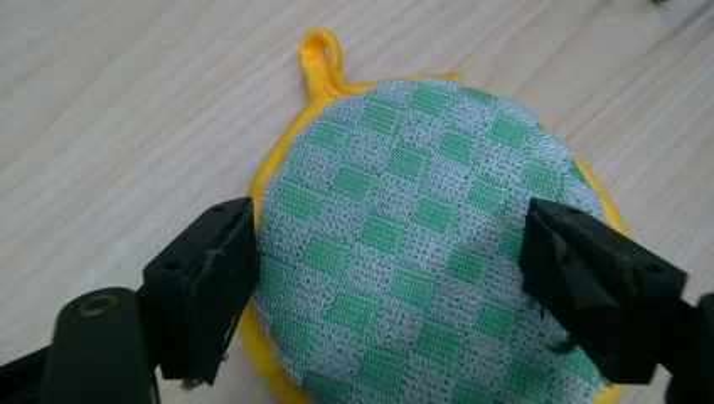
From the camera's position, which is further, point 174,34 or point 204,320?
point 174,34

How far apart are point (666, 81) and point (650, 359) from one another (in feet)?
0.455

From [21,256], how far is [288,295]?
0.099 metres

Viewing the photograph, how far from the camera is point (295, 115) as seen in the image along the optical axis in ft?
0.455

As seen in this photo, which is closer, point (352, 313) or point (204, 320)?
point (204, 320)

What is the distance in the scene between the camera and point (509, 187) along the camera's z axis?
10.5cm

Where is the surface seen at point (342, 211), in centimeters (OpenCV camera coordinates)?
(-0.4, 0.2, 10.2)

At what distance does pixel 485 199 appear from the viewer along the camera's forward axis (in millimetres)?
104

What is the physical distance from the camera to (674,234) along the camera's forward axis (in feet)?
0.437

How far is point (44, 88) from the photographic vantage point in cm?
13.7

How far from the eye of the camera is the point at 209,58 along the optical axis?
143 millimetres

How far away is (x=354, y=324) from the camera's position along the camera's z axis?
95 mm

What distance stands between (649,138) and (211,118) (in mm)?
170

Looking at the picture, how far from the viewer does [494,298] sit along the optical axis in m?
0.098

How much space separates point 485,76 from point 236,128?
0.327 feet

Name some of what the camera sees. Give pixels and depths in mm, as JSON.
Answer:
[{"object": "round checked pot holder", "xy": [421, 253], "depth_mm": 100}]

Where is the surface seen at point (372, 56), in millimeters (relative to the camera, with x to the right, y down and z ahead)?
(6, -59, 146)

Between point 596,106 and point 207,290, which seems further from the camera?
point 596,106
